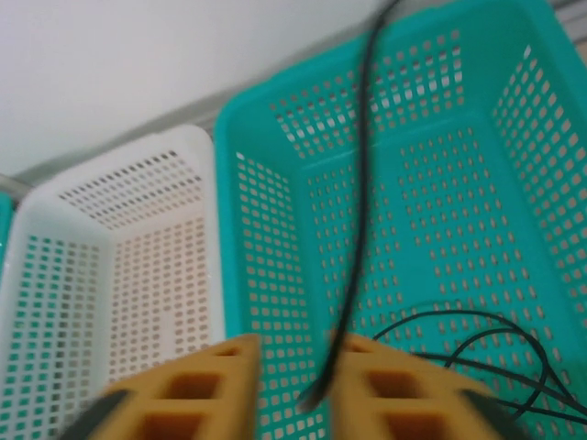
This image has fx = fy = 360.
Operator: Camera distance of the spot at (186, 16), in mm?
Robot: 350 mm
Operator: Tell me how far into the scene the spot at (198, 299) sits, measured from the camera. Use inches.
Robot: 15.4 in
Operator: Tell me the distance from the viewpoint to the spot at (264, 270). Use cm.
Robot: 29.9 cm
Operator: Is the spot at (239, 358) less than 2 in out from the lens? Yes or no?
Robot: no
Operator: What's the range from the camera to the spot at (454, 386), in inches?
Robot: 2.6 in
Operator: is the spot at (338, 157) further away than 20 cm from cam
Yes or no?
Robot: yes
